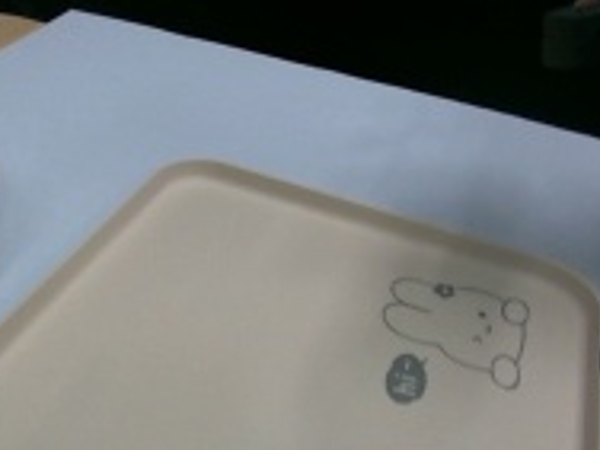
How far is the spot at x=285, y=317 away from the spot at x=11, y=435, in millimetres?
Straight line: 144 mm.
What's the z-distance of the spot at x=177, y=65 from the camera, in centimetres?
About 58.7 cm from the camera.
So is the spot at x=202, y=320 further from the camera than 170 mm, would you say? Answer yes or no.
yes
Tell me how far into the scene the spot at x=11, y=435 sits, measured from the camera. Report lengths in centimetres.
Depth: 27.7 cm.
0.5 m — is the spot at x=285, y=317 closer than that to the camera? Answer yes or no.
yes
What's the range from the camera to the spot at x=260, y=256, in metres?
The depth is 0.393 m.
